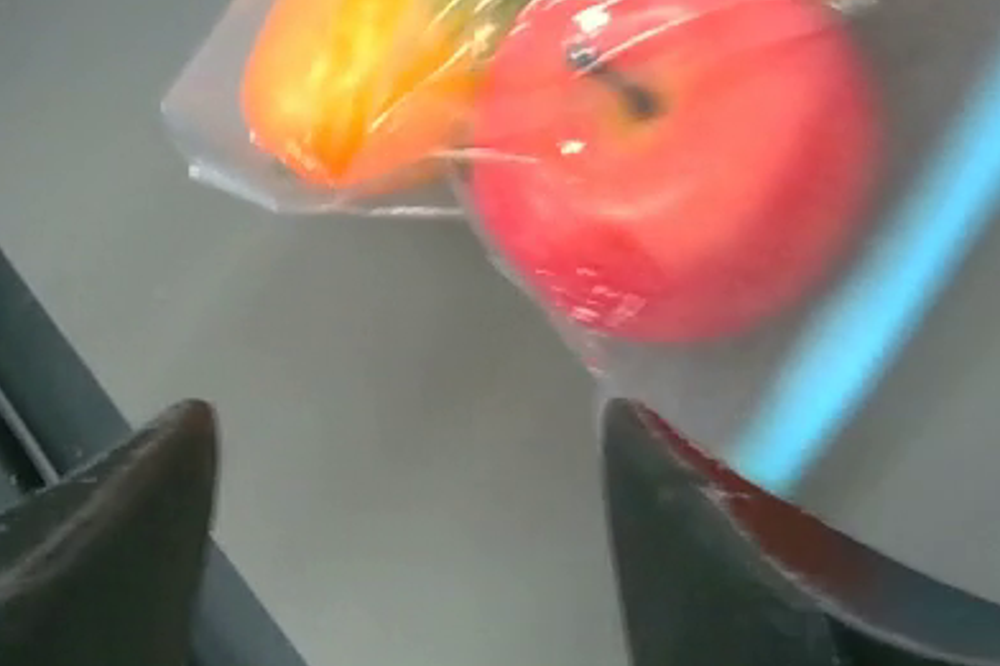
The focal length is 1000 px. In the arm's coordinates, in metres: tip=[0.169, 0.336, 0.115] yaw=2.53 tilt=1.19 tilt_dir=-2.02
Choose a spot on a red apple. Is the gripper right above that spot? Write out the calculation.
Red apple: at (679, 136)
Spot straight below the gripper: (571, 478)
Gap right in the image ≈ 0.038 m
Gap up in the image ≈ 0.056 m
Image right, in the arm's axes = (cos(yaw), sin(yaw)) = (cos(2.53), sin(2.53)) = (-0.819, 0.574)
Image up, in the arm's axes = (-sin(yaw), cos(yaw)) = (-0.574, -0.819)
Move = gap right * image right + gap up * image up = 0.038 * (-0.819, 0.574) + 0.056 * (-0.574, -0.819) = (-0.063, -0.024) m
New position = tip + move = (0.169, 0.336) + (-0.063, -0.024) = (0.106, 0.312) m
Length of the move = sqrt((-0.063)^2 + (-0.024)^2) = 0.067 m
Lined up (within 0.02 m)? 0.067 >= 0.02, so no
